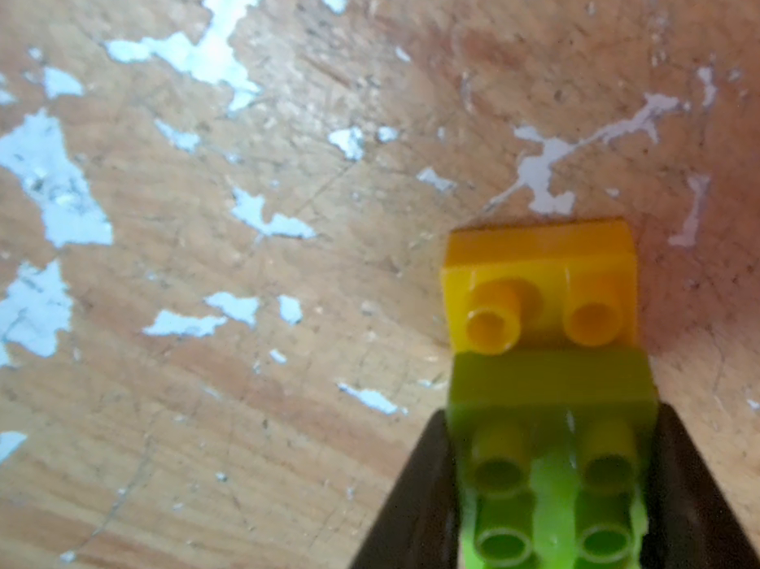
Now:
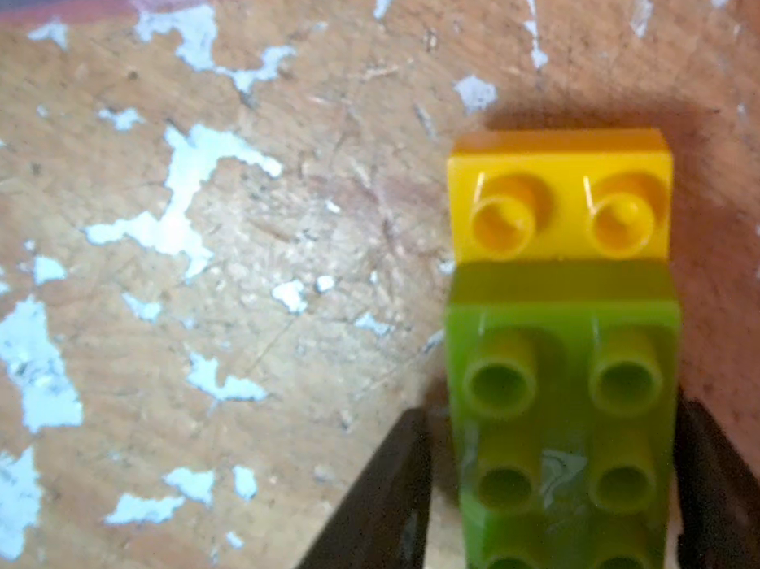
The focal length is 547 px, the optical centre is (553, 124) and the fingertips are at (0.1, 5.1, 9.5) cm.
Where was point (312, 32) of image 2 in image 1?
out of view
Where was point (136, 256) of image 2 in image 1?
[169, 80]
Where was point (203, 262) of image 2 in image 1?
[248, 96]
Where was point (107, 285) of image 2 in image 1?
[135, 108]
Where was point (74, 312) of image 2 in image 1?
[97, 132]
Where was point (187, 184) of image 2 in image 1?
[230, 6]
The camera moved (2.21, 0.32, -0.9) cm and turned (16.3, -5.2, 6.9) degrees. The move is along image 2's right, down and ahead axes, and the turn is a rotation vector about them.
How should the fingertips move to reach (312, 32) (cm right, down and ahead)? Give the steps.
Same point in image 1: out of view, so can't triangulate
Depth: about 8.7 cm
Right of the camera = (x - centre x) * depth / focal length = (312 - 553) * 8.7 / 547 = -3.8 cm
Down from the camera = (y - centre y) * depth / focal length = (32 - 124) * 8.7 / 547 = -1.5 cm
Offset = (right, down, depth) - fingertips = (-3.8, -1.5, 8.7) - (0.1, 5.1, 9.5) = (-3.9, -6.6, -0.8) cm
Between the fingers? no
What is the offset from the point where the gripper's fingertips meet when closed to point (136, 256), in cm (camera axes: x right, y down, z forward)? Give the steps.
Same point in image 1: (169, 80)
Lens distortion: small
With the camera's turn undone = (169, 80) rotated by (-16.3, 5.2, -6.9) degrees = (236, 278)
Parallax in x = 236 - 136 = 100 px
Pixels from centre = 236 - 553 = -317 px
Depth = (focal length * move right - pixels from centre * move ahead) / parallax = (547 * 2.21 - (-317) * (-0.9)) / 100 = (1208.87 - 285.3) / 100 = 923.57 / 100 = 9.2 cm
Right of the camera = (x - centre x) * depth / focal length = (136 - 553) * 9.2 / 547 = -7.0 cm
Down from the camera = (y - centre y) * depth / focal length = (256 - 124) * 9.2 / 547 = 2.2 cm
Offset = (right, down, depth) - fingertips = (-7.0, 2.2, 9.2) - (0.1, 5.1, 9.5) = (-7.1, -2.9, -0.3) cm
Between the fingers? no
